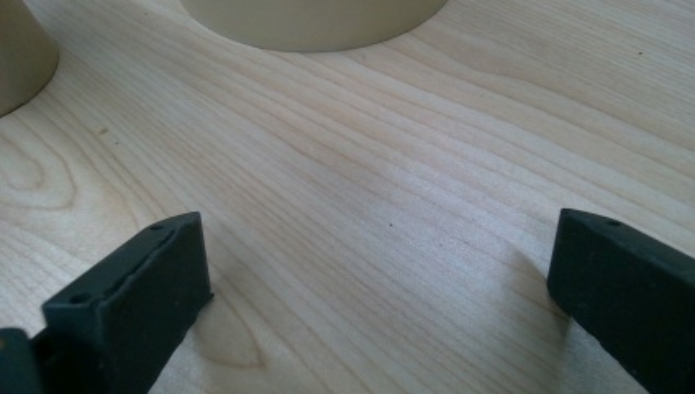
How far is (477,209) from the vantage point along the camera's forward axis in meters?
0.107

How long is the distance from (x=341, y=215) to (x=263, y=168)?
3.0cm

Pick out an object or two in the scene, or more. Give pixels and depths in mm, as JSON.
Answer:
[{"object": "paper cup", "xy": [20, 50], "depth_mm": 120}, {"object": "tan canister", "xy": [312, 20], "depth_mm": 127}]

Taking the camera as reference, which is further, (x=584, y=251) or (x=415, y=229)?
(x=415, y=229)

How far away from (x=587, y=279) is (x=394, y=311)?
4.5cm

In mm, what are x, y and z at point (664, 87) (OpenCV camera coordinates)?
(116, -40, 129)

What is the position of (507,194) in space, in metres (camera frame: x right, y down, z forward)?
(0.049, -0.001, 0.110)

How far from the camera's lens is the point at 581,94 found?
0.128m

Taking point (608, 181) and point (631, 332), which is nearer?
point (631, 332)

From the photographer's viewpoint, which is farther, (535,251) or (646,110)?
(646,110)

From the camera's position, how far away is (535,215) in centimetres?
10.6

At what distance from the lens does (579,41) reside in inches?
5.52

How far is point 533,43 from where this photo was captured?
140 millimetres

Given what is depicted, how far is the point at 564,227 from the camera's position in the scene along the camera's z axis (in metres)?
0.076

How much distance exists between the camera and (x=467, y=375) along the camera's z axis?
0.285 feet

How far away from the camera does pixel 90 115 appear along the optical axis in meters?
0.124

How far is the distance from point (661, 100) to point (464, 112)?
0.072m

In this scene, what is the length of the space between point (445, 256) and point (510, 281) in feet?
0.061
